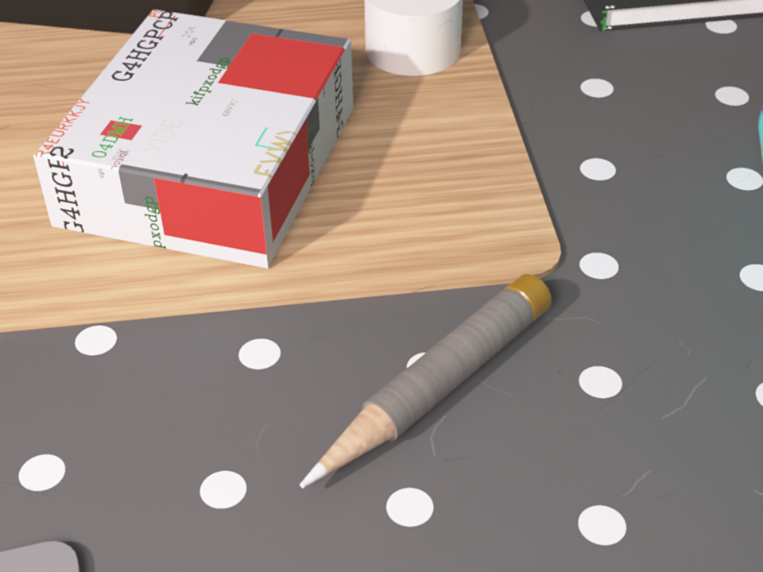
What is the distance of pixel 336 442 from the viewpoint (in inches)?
11.92

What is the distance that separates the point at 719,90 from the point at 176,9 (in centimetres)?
19.8

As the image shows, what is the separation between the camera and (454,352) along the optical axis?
32.0cm

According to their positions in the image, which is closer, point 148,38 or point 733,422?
point 733,422

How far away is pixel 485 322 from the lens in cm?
32.8

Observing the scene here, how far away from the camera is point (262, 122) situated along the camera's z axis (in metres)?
0.364

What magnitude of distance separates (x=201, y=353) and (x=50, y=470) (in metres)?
0.053

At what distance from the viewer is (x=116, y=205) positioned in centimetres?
35.8

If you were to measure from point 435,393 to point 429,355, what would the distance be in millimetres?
11

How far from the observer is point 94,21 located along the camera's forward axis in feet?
1.488

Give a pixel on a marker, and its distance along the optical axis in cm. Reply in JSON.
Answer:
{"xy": [437, 372], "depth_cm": 31.6}

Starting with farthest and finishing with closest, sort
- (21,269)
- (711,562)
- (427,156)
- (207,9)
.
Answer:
(207,9), (427,156), (21,269), (711,562)

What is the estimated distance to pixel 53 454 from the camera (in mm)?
312

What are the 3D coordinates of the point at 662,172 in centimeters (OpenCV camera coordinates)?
(9.1, -3.7, 39.4)

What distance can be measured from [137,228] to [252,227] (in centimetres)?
3.8

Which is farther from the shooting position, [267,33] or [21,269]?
[267,33]

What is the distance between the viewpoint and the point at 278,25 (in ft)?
1.502

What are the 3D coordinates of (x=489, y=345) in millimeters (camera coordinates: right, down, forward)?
(29, 16, 326)
